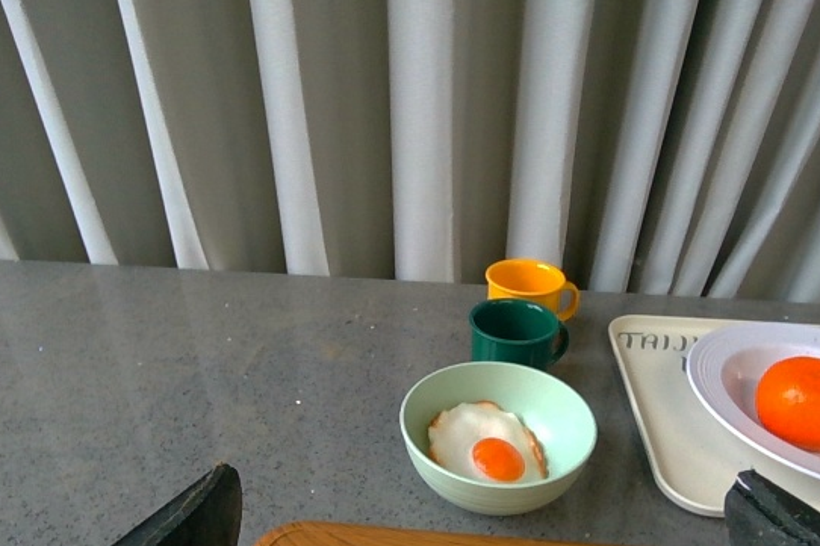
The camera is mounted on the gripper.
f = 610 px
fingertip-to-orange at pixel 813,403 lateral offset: right by 265 millimetres
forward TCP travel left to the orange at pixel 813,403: 271 millimetres
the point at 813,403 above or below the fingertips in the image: above
